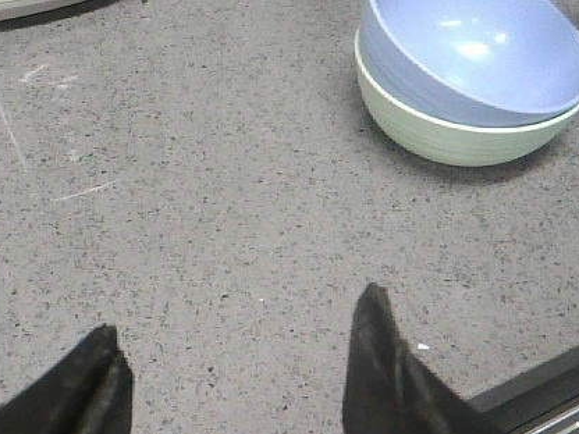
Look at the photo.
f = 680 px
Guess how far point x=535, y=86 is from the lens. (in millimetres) 416 mm
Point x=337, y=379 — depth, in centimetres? 32.3 cm
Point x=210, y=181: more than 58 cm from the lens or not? no
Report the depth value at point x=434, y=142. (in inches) 14.6 in
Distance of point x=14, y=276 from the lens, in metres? 0.351 m
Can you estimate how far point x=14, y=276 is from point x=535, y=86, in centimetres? 31.5 cm
